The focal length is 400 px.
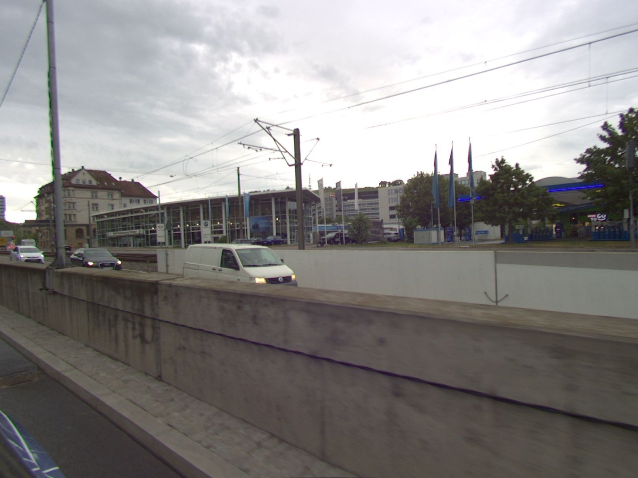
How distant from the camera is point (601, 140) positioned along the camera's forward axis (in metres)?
29.9

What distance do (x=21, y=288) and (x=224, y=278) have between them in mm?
5863

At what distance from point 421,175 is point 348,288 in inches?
2154

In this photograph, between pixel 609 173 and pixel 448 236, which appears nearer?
pixel 609 173

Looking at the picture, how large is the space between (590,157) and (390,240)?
32.1 meters

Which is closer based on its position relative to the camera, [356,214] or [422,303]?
[422,303]

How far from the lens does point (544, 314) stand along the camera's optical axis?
32.6 feet

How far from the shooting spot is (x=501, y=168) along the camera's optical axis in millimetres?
35705

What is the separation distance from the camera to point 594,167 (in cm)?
2912

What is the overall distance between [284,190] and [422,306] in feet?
185

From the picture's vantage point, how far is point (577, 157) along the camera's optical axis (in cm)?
3005

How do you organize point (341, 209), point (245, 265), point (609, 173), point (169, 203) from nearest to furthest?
point (245, 265)
point (609, 173)
point (341, 209)
point (169, 203)

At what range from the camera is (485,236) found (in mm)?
69099

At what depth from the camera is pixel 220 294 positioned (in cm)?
1304

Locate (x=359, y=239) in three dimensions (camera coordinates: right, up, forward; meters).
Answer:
(5.16, -0.02, 50.81)

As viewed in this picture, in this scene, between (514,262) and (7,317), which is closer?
(7,317)

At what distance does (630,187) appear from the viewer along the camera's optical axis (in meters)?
27.3

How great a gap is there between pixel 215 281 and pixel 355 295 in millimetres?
4820

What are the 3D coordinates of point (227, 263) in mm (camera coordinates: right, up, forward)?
(-3049, -800, 13483)

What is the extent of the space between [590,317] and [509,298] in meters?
1.88

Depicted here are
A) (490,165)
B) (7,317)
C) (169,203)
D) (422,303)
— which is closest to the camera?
(7,317)

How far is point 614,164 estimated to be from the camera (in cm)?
3075

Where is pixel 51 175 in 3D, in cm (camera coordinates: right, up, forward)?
(-437, 101, 666)
